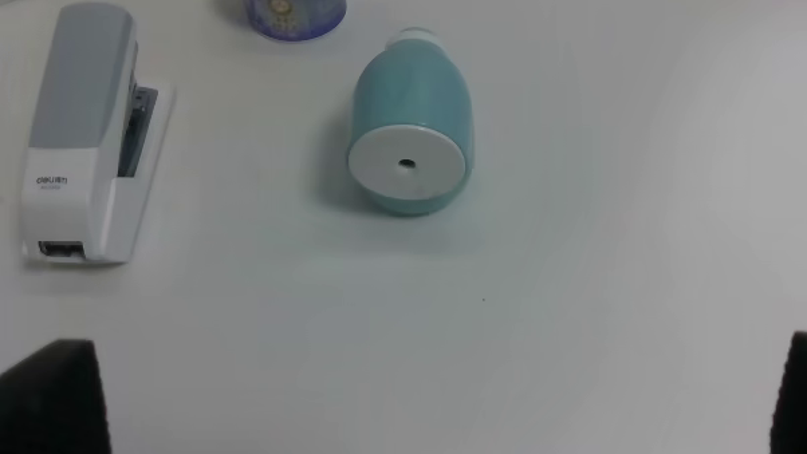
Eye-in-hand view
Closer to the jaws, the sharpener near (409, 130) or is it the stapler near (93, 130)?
The sharpener, it's closer.

